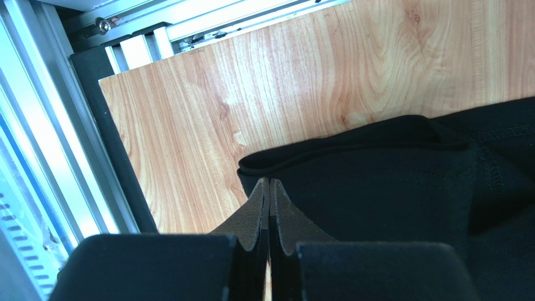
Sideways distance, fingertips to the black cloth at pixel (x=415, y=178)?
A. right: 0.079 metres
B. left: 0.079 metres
A. right: 0.079 metres
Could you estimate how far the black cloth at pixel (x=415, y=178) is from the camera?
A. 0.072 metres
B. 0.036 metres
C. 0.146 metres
C. 0.146 metres
